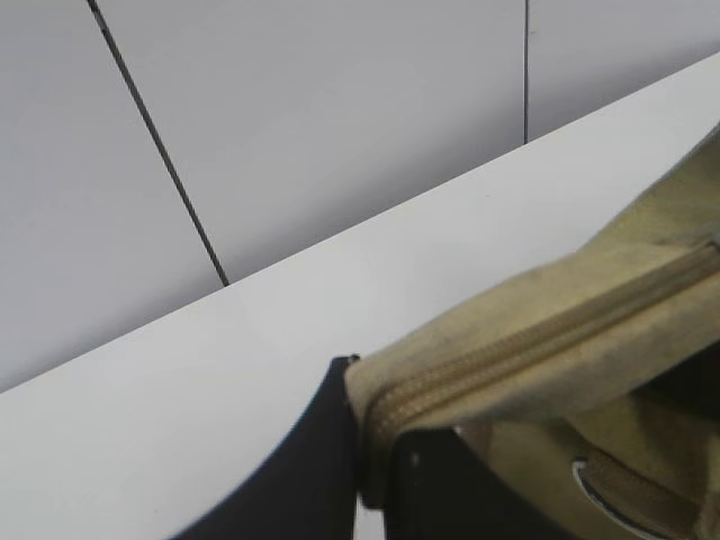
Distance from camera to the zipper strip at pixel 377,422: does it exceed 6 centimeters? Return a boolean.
True
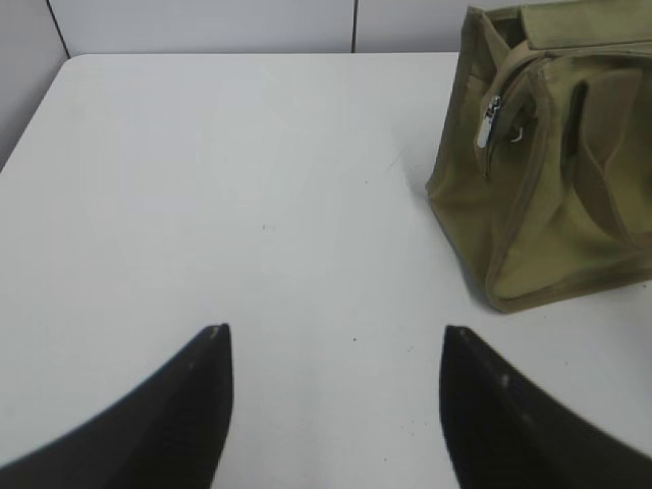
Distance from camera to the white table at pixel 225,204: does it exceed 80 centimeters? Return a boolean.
False
